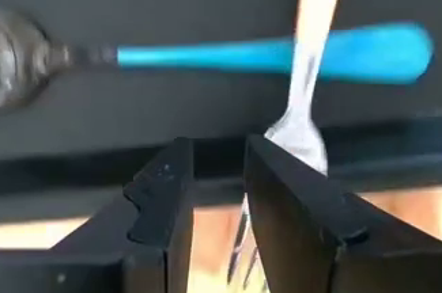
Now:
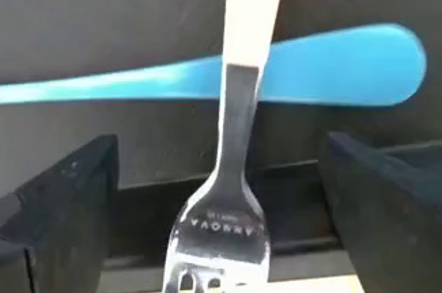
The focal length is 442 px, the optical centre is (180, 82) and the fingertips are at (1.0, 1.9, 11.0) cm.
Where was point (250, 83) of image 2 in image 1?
[314, 59]
